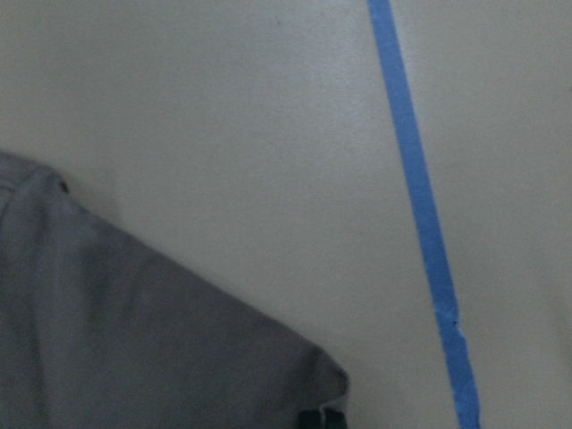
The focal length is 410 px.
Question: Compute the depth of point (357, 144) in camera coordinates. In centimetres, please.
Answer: I'd estimate 18.6 centimetres.

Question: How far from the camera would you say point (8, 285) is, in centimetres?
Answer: 18.4 centimetres from the camera.

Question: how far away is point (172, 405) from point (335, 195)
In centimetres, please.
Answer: Around 11.1 centimetres, point to point.

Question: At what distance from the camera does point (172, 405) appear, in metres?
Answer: Looks like 0.169 metres.

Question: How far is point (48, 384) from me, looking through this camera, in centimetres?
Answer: It's 17.4 centimetres away.

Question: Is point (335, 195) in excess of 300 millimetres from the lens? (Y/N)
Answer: N

